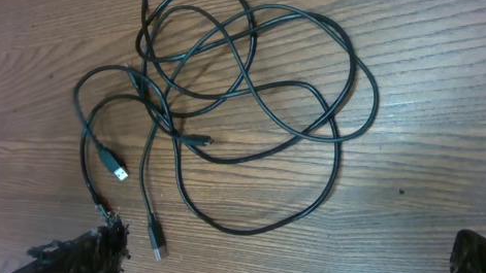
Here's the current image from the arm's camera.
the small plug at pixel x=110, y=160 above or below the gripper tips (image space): Above
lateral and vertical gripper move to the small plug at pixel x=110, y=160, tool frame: Left 204 millimetres, down 123 millimetres
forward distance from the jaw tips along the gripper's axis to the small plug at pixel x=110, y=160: 251 millimetres
